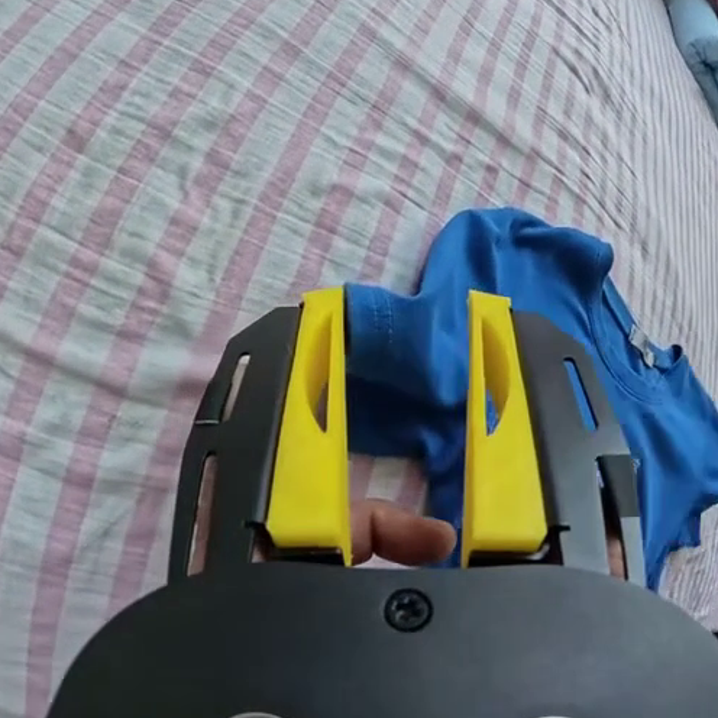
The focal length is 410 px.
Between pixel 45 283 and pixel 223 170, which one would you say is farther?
pixel 223 170

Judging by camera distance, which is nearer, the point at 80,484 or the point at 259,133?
the point at 80,484

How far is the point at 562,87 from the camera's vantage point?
1.168ft

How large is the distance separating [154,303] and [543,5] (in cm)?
55.5

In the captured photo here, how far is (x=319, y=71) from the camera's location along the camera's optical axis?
22.6 cm

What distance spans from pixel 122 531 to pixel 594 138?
56.1 centimetres

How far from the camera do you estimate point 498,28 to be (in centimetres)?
31.0

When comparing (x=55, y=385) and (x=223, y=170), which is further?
(x=223, y=170)

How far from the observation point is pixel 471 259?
274 millimetres

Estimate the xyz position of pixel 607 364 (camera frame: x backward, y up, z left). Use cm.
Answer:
(-35.4, -1.1, -24.1)

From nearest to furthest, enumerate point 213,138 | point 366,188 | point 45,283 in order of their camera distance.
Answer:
point 45,283
point 213,138
point 366,188

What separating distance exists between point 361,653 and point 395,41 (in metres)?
0.35

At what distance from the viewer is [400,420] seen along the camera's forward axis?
0.786 feet

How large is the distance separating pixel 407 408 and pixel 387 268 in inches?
3.54

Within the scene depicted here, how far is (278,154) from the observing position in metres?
0.22

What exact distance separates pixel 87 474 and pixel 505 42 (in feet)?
1.61

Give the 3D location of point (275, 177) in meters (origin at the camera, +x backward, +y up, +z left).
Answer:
(-0.219, 0.104, 0.050)

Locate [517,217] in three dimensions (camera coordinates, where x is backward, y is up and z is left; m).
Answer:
(-0.301, 0.113, -0.129)

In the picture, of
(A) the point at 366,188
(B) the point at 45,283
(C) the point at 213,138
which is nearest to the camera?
(B) the point at 45,283

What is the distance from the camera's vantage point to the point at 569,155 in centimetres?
35.4

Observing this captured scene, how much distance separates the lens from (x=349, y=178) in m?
0.24

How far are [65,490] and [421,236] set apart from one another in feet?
0.86

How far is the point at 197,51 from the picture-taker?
0.19 meters
